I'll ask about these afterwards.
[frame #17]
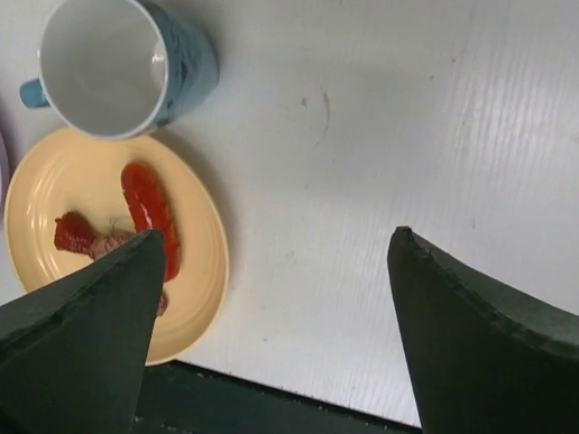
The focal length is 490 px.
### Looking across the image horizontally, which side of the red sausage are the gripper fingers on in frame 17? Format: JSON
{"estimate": "right"}

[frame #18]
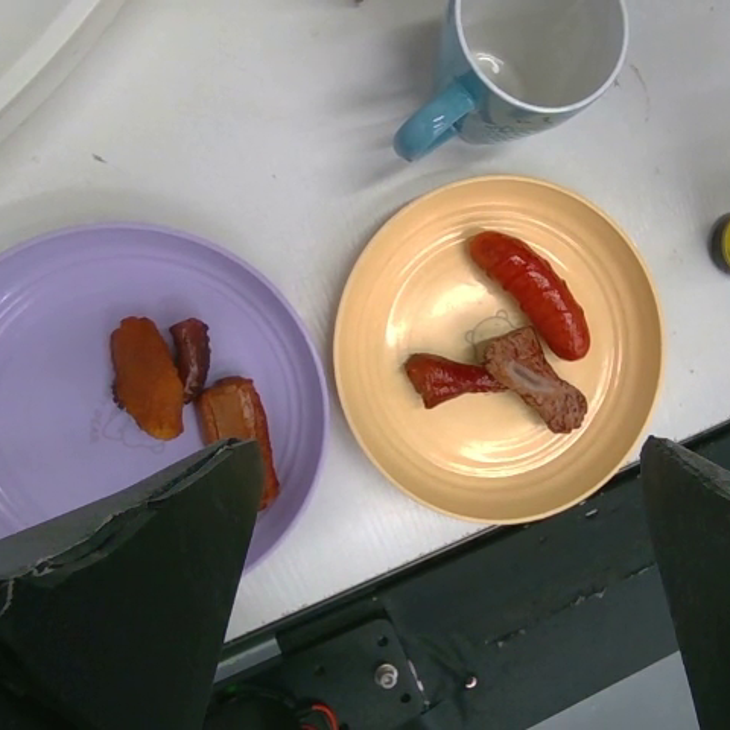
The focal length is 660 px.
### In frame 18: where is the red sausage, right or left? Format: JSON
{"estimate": "right"}

